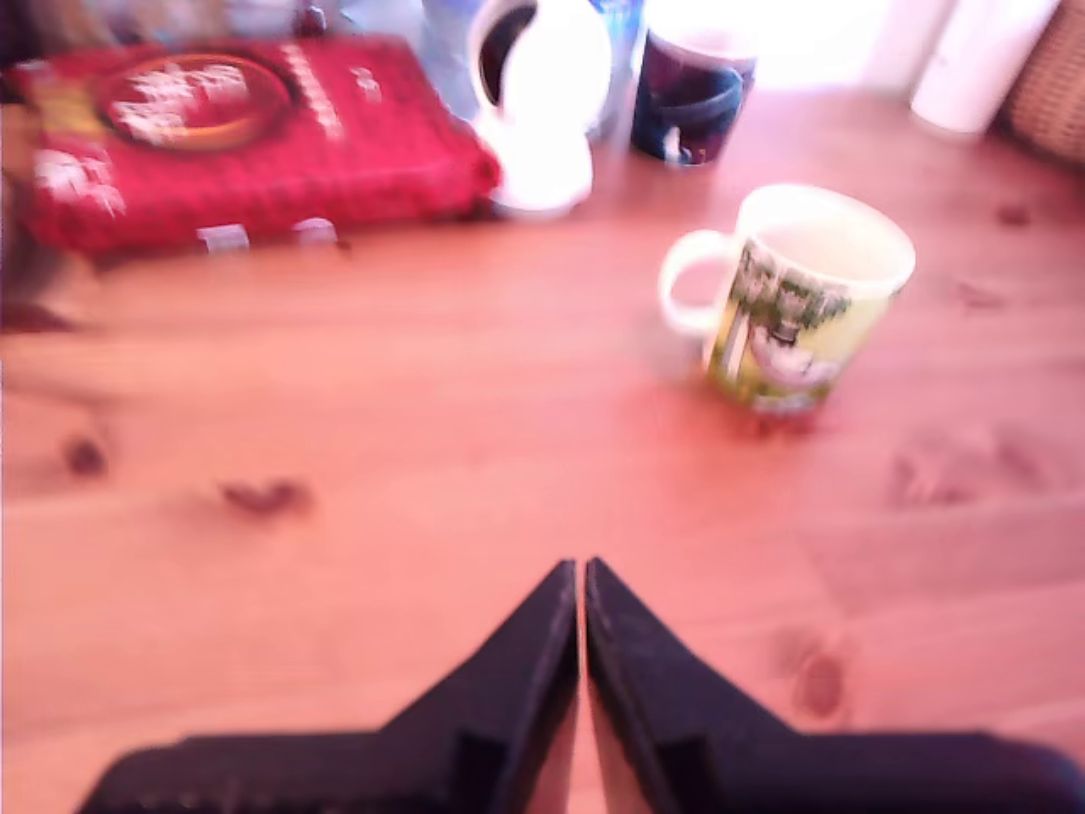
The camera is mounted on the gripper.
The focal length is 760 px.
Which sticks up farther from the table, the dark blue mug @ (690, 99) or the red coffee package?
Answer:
The dark blue mug is taller.
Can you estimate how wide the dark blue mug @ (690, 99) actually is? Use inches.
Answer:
2.8 inches
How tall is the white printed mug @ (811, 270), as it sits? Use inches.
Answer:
I'd say 3.2 inches.
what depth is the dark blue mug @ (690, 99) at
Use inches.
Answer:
Estimated at 20.1 inches.
